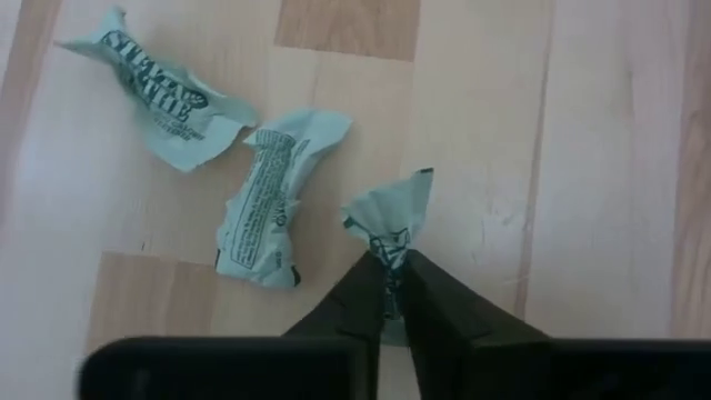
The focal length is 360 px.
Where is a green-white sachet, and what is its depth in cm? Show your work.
Location: (191, 120)
Endpoints: (81, 38), (226, 147)
Size in the image = √((226 - 81)² + (147 - 38)²) = 181 px
Real size ≈ 5.4 cm
Distance from the camera = focal length × real size / size in the image = 360 × 5.4 / 181 = 10.7 cm
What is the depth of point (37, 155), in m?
0.12
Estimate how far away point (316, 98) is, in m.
0.12
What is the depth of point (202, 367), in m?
0.04
